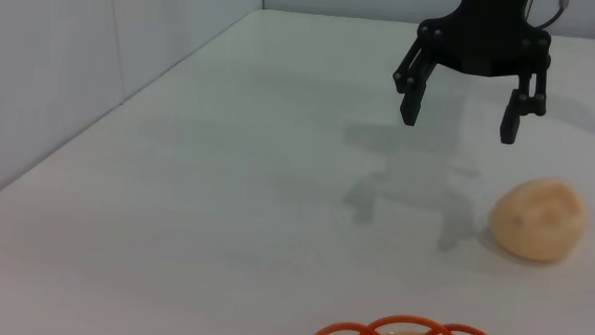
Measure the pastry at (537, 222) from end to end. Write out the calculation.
Physical span ≈ 6.3 cm
Endpoints: (508, 252), (572, 188)
Span in pixels = sqrt((572 - 508)^2 + (252 - 188)^2) = 91 px
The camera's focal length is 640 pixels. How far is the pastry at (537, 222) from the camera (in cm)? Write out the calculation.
Distance = focal length * physical span / span in pixels = 640 * 6.3 / 91 = 44.3 cm
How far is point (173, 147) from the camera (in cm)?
59.7
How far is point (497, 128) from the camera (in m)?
0.637
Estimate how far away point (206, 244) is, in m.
0.466
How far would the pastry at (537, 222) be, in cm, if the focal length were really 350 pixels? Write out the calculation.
Distance = focal length * physical span / span in pixels = 350 * 6.3 / 91 = 24.2 cm
